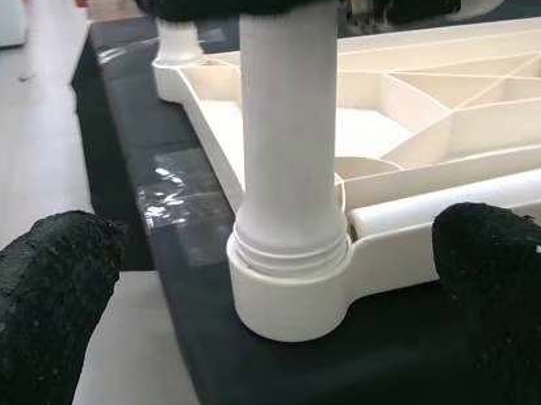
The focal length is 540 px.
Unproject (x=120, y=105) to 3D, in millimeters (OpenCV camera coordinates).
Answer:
(-150, -95, 515)

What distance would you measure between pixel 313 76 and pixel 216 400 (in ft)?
0.437

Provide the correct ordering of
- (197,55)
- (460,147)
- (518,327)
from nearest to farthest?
(518,327) < (460,147) < (197,55)

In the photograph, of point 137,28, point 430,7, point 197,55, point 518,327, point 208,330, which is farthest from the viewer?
point 137,28

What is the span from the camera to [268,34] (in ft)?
0.615

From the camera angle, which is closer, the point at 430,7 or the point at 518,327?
the point at 518,327

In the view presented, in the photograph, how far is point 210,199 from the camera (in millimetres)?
351

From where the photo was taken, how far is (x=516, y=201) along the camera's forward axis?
258 mm

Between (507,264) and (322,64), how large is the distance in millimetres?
128

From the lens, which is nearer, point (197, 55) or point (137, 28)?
point (197, 55)

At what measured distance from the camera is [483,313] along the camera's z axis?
8.9 centimetres

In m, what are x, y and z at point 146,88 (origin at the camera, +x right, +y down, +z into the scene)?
(-0.135, -0.121, 0.559)

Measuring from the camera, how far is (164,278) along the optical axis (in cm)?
28.1

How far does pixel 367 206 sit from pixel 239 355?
0.090 meters

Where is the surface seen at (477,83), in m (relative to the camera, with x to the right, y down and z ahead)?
(0.164, -0.095, 0.434)

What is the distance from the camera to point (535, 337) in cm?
7.5

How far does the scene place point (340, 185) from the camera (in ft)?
0.887

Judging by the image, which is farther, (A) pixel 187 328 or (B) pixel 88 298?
(A) pixel 187 328

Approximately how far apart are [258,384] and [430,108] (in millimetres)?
262

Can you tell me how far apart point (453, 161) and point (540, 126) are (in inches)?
4.61

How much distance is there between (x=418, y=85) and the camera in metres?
0.445

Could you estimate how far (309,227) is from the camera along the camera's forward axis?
0.222 m

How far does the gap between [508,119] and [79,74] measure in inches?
31.53
